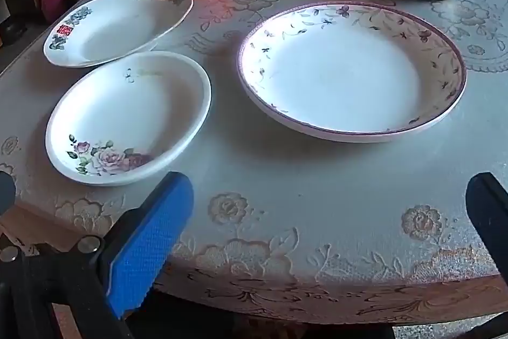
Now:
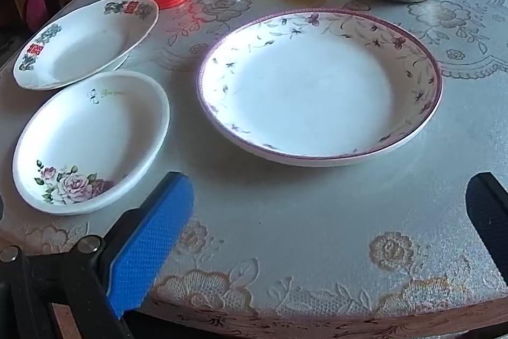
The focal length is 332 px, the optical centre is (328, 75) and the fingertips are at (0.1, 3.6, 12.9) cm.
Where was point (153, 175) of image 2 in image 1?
[193, 151]
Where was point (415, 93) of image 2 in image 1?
[441, 82]
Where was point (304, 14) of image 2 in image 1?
[335, 6]
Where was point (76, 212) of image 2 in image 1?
[113, 183]
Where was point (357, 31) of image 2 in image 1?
[385, 24]
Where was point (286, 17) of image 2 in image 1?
[318, 8]
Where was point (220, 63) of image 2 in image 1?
[256, 48]
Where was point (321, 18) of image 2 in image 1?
[351, 10]
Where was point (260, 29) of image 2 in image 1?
[293, 18]
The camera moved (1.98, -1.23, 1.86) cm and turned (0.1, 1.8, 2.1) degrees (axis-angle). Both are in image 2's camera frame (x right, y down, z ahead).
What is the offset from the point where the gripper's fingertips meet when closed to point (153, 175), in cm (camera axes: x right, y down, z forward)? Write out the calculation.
Match in image 1: (193, 151)
Lens distortion: too large to triangulate
Depth ≈ 21.4 cm
Right of the camera ≈ -13.0 cm
Down from the camera ≈ 7.4 cm
Offset = (right, down, depth) − fingertips = (-13.0, 7.4, 21.4) − (0.1, 3.6, 12.9) = (-13.1, 3.8, 8.5) cm
Between the fingers? no
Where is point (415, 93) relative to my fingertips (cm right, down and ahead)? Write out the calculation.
Match in image 1: (441, 82)
Lens distortion: too large to triangulate
Depth ≈ 28.1 cm
Right of the camera = (x − centre x) × depth ÷ focal length = (415 − 328) × 28.1 ÷ 332 = 7.4 cm
Down from the camera = (y − centre y) × depth ÷ focal length = (93 − 75) × 28.1 ÷ 332 = 1.5 cm
Offset = (right, down, depth) − fingertips = (7.4, 1.5, 28.1) − (0.1, 3.6, 12.9) = (7.3, -2.1, 15.2) cm
Between the fingers? no
